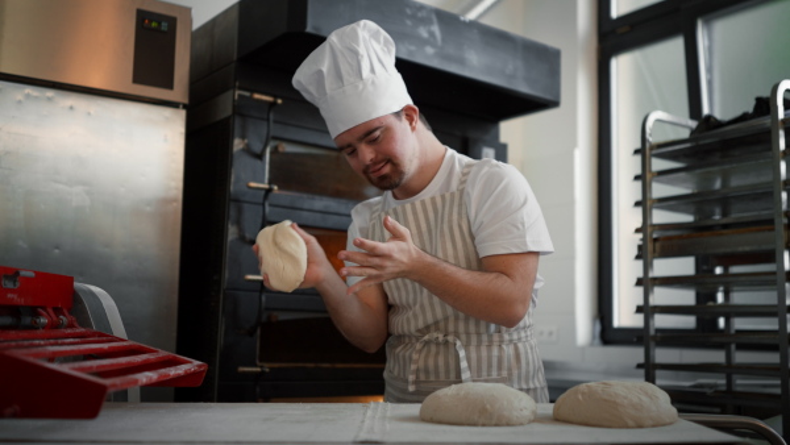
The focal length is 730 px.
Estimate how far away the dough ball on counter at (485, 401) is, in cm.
109.8
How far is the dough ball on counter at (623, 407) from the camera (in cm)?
110.0
